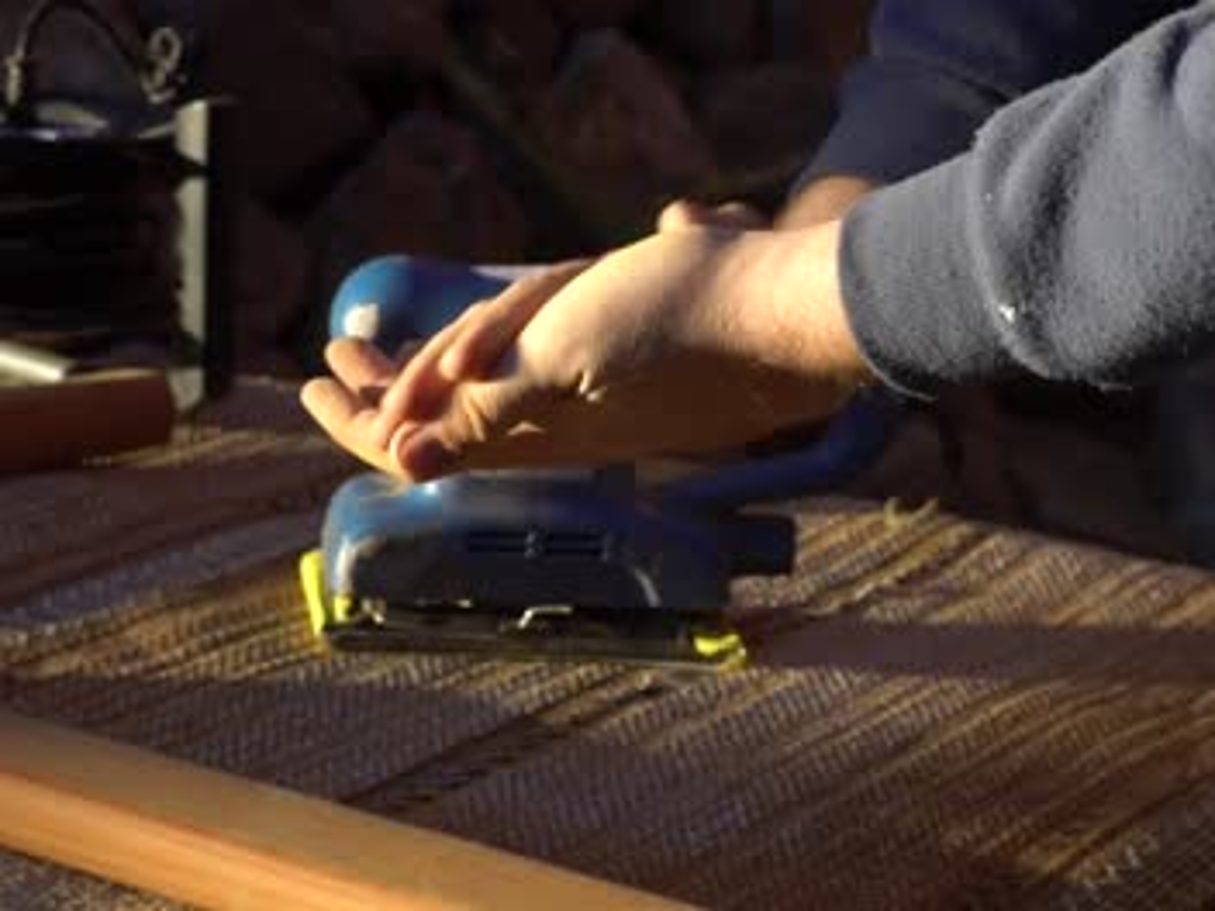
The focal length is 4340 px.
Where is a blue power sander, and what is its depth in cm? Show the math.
Location: (550, 526)
Edge pixels: (329, 505), (792, 553)
Size in the image = sqrt((792 - 329)^2 + (553 - 505)^2) = 465 px
True size: about 18.5 cm
Depth = focal length * true size / size in the image = 4340 * 18.5 / 465 = 172.7 cm
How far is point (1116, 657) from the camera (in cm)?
176.4
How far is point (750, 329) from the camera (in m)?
1.328
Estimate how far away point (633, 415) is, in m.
1.381
